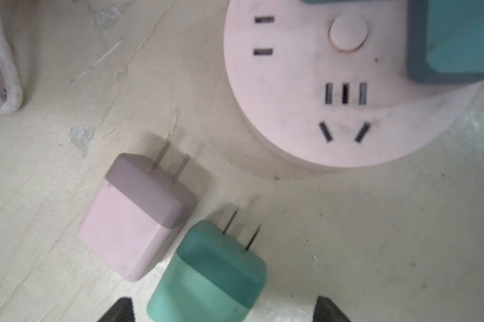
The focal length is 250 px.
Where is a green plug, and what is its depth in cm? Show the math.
Pixel: (206, 288)
Edge pixels: (172, 256), (251, 308)
Apparent span = √((251 − 172)² + (308 − 256)²) = 95 px
True span ≈ 4.0 cm
Distance from the camera = focal length × true span / apparent span = 250 × 4.0 / 95 = 10.5 cm
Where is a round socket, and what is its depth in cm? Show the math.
Pixel: (336, 136)
Edge pixels: (223, 27), (455, 118)
Apparent span = √((455 − 223)² + (118 − 27)²) = 249 px
True span ≈ 9.6 cm
Distance from the camera = focal length × true span / apparent span = 250 × 9.6 / 249 = 9.6 cm
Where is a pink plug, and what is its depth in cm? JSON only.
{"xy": [137, 215], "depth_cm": 11.6}
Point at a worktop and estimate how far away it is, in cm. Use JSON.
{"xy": [375, 241], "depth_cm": 12.4}
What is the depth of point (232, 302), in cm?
10.9
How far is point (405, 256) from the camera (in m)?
0.12
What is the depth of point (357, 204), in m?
0.13
